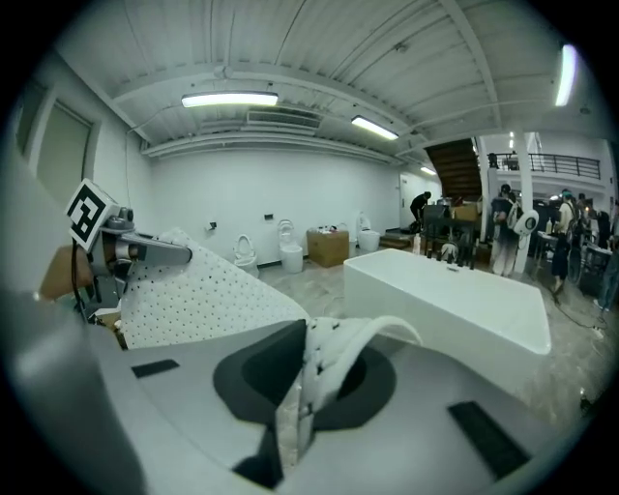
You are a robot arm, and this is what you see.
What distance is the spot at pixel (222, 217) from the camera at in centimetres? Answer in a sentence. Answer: I'd say 260 centimeters.
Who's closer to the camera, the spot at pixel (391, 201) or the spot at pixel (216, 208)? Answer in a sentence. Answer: The spot at pixel (216, 208) is closest.
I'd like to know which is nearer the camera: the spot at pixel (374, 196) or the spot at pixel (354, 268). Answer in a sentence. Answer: That's the spot at pixel (354, 268).
